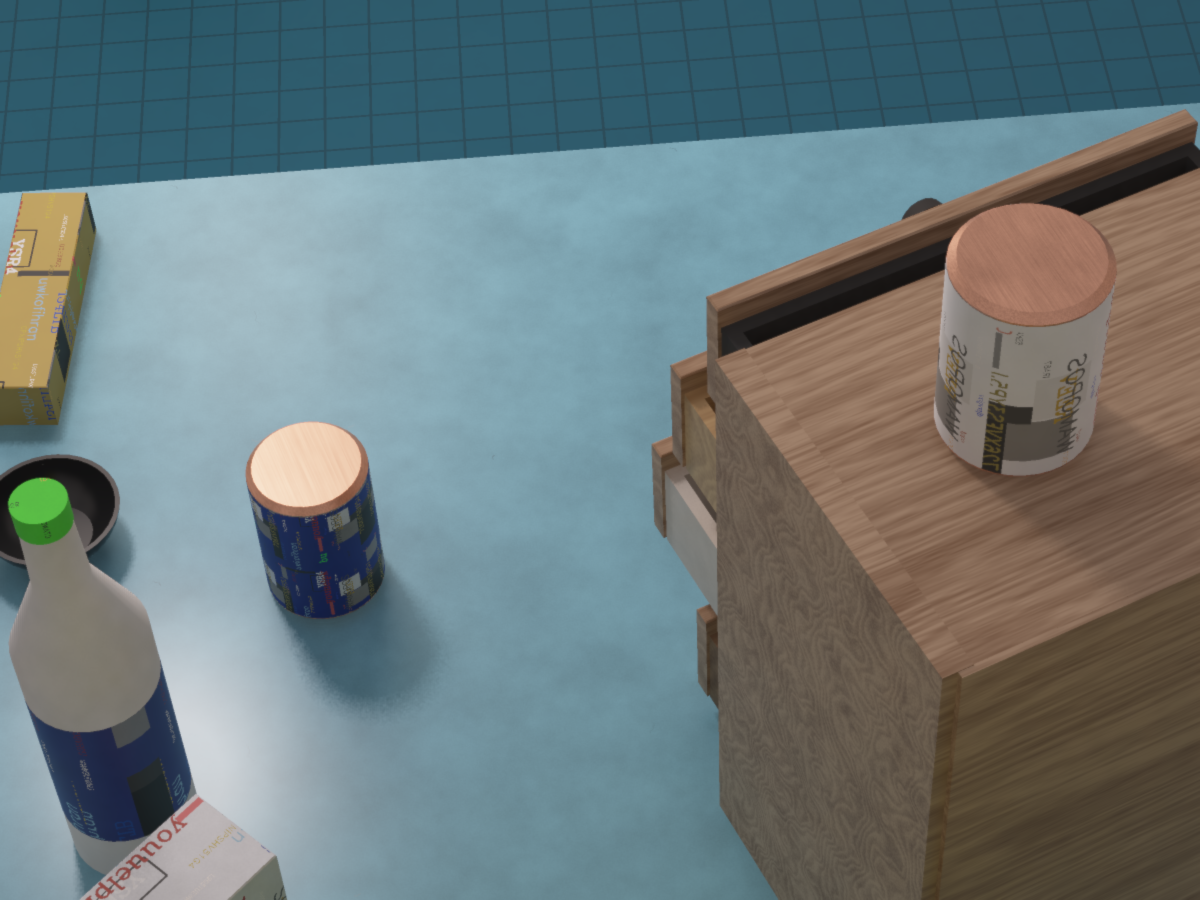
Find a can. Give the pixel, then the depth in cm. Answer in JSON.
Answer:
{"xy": [316, 519], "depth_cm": 164.2}

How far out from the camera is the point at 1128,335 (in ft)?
4.35

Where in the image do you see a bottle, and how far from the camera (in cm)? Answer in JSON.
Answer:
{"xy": [93, 687], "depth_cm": 146.4}

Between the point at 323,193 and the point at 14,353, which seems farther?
the point at 323,193

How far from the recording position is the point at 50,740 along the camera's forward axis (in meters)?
1.51

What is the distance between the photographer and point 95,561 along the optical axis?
1.76 metres

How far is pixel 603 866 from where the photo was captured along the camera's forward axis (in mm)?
1599

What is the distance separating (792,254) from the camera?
1.91m

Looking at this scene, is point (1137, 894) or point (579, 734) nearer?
point (1137, 894)

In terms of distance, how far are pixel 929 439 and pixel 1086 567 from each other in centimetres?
10.0

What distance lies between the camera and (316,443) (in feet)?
5.48

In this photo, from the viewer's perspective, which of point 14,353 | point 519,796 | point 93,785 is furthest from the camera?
point 14,353

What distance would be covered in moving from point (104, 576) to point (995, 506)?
0.49 m

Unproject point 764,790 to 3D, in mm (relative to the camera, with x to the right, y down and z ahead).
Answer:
(90, 187, 1523)

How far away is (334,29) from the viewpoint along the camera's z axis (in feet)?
9.81

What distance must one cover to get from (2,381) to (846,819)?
0.69 m

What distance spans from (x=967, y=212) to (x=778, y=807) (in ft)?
1.13

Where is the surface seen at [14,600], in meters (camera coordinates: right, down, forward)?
(-0.368, 0.095, 1.740)

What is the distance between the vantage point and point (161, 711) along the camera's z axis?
152.3 centimetres
